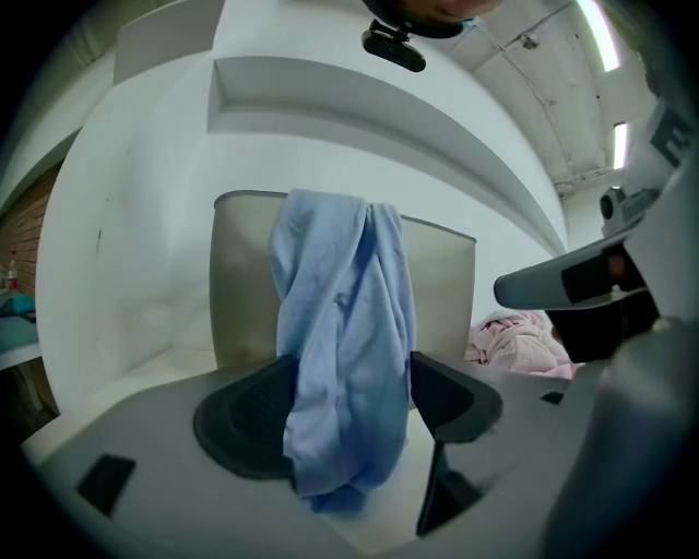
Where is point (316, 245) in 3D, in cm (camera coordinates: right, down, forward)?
(-2.2, -2.1, 9.8)

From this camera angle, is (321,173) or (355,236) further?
(321,173)

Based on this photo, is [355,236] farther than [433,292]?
No

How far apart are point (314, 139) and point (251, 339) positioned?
51.4 cm

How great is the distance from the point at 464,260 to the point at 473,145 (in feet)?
2.102

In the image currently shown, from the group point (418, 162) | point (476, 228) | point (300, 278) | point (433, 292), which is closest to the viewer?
point (300, 278)

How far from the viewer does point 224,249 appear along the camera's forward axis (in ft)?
0.374

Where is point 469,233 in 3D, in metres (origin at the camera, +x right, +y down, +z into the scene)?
(0.466, -0.185, 0.572)

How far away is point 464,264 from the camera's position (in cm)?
19.6

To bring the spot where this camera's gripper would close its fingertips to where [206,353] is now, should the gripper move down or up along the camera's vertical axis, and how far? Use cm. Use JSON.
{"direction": "down", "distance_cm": 11.0}

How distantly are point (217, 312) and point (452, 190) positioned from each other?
770 millimetres

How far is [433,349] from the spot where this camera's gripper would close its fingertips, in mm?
124

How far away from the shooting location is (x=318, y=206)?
0.101 m

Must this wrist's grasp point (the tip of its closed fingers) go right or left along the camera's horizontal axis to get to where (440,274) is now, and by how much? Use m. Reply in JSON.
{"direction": "right", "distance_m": 0.095}

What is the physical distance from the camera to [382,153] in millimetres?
446

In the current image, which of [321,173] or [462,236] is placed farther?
[321,173]

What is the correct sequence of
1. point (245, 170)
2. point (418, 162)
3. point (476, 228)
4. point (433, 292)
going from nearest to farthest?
point (433, 292) → point (245, 170) → point (418, 162) → point (476, 228)

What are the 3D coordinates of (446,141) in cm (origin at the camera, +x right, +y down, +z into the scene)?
(35.2, -52.3, 46.7)

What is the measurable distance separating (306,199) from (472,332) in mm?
378

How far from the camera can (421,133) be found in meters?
0.456

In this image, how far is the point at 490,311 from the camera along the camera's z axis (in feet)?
2.034

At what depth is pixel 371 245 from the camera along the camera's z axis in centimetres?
10.7

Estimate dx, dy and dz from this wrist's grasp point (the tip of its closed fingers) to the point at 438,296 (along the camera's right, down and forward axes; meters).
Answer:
(0.093, -0.033, 0.072)

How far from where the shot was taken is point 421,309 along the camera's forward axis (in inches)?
6.85

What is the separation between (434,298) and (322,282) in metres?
0.142

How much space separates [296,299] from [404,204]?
482 mm

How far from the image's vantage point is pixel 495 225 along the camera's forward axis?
26.06 inches
